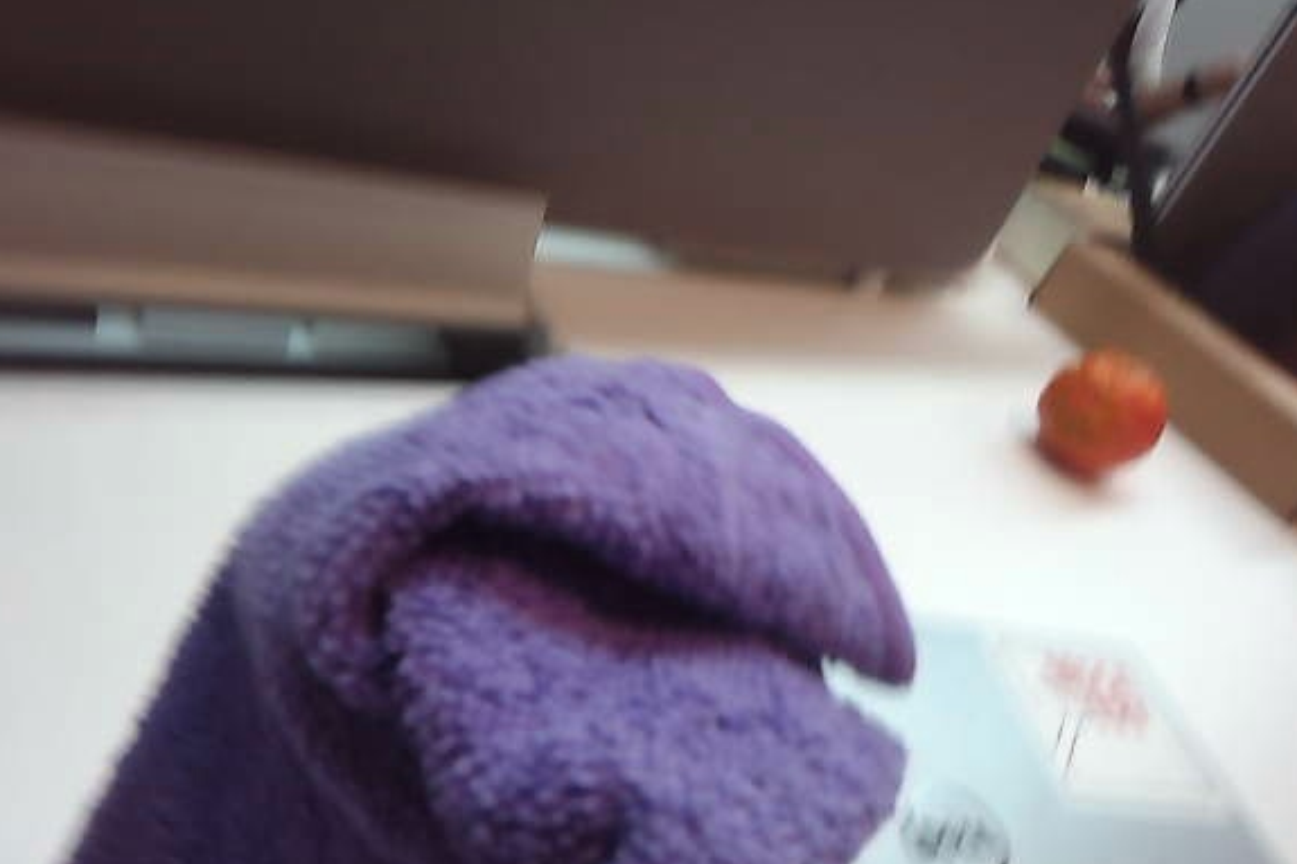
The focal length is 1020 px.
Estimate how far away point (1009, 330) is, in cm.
89.2
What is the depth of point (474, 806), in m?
0.084
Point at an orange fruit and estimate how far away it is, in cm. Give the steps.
Pixel: (1099, 413)
Endpoints: (1067, 364), (1130, 463)
Size in the image = sqrt((1130 - 1067)^2 + (463 - 364)^2) = 117 px
True size ≈ 7.7 cm
Distance from the camera = focal length * true size / size in the image = 1020 * 7.7 / 117 = 67.1 cm
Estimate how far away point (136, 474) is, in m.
0.389
